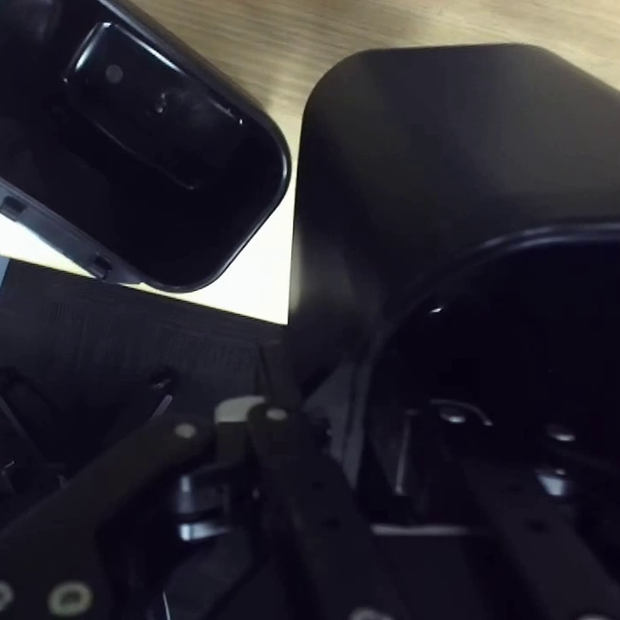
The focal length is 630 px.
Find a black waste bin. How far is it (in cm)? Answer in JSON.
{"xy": [127, 153], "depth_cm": 52.2}
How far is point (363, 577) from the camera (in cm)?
7.5
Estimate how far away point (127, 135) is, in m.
0.522
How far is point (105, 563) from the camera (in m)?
0.090
